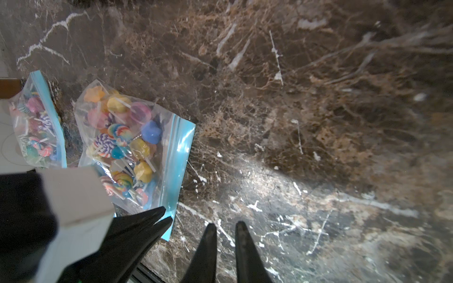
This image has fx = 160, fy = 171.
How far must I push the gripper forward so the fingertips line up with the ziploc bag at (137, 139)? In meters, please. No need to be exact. ~0.09 m.
